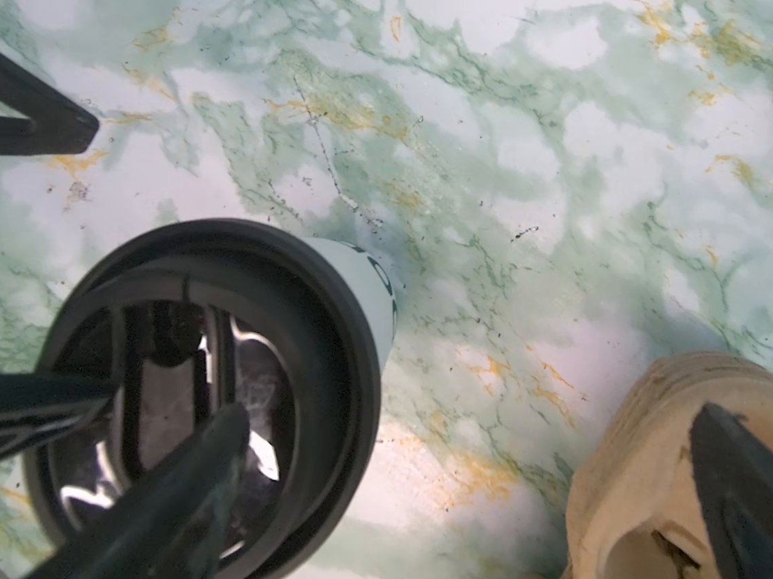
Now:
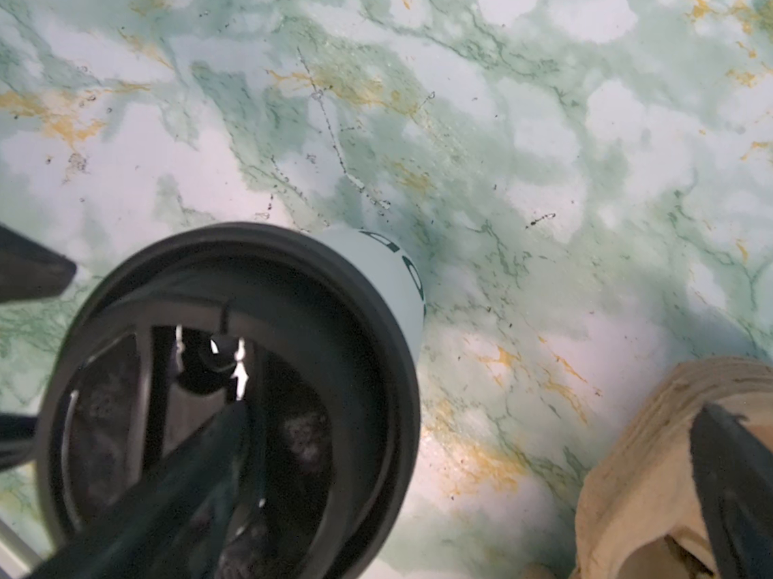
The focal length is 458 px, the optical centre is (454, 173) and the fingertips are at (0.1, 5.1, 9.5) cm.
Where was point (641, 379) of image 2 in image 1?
[624, 382]
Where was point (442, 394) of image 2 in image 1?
[435, 406]
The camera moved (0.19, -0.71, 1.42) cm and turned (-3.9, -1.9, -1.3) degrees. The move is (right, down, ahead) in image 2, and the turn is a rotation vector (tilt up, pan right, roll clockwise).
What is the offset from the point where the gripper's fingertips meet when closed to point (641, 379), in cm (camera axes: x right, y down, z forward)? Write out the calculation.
In image 1: (624, 382)
Lens distortion: small
Without the rotation = (624, 382) rotated by (3.9, 1.9, 1.3) degrees = (632, 352)
Parallax in y = 352 - 379 = -27 px
Pixels from centre = 352 - 173 = 179 px
Depth = (focal length * move down - pixels from centre * move ahead) / parallax = (458 * (-0.71) - 179 * 1.42) / (-27) = (-325.18 - 254.18) / (-27) = -579.36 / (-27) = 21.5 cm
Right of the camera: about 8.7 cm
Down from the camera: about 9.0 cm
From the fingertips = (right, down, depth) - fingertips = (8.7, 9.0, 21.5) - (0.1, 5.1, 9.5) = (8.6, 3.9, 12.0) cm
Would closing now pinch that exact spot? no
